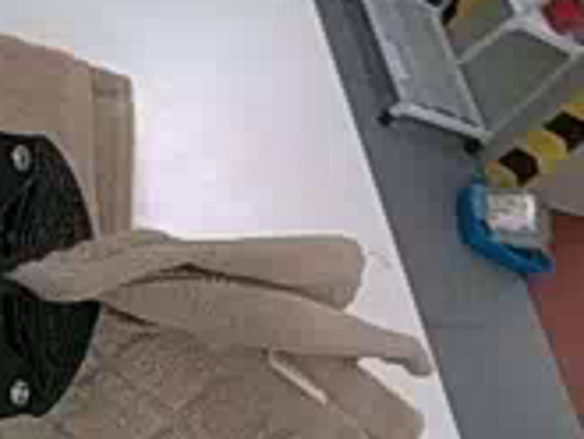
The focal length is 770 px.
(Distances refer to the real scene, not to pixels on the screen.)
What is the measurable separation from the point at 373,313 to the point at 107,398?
22.6cm

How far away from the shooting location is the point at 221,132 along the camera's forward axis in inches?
19.76

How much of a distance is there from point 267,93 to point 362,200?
0.101 metres

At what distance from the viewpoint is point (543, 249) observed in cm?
215.0

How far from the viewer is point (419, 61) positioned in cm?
235.5

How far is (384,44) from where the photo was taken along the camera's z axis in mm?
2279

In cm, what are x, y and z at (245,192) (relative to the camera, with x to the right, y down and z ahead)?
(-2.7, -1.6, 48.4)

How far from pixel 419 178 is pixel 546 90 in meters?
0.499

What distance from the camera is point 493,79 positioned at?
243.1 centimetres

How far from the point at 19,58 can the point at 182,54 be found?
141mm

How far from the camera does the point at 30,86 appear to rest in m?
0.392

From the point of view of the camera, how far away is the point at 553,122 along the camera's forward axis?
2.247 metres

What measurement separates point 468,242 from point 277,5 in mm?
1612

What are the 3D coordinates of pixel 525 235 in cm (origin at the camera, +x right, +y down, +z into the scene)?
(66.3, 4.5, 213.3)

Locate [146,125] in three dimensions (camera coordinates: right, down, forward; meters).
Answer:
(-0.084, -0.054, 0.463)

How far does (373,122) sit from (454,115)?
0.314 metres

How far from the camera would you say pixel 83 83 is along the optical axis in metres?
0.414

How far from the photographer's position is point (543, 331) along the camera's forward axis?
214.1cm
